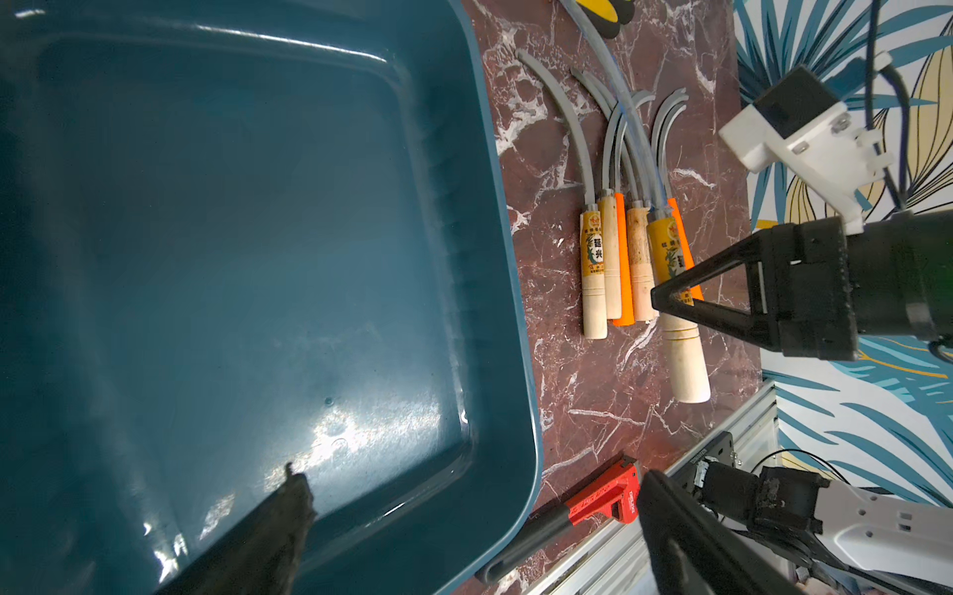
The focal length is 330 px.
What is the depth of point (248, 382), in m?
0.203
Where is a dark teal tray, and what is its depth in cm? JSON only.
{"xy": [259, 286], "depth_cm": 20.6}
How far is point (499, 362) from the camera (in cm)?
24.9
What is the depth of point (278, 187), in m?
0.211
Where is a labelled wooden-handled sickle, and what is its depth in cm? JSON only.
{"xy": [637, 215], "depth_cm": 39.8}
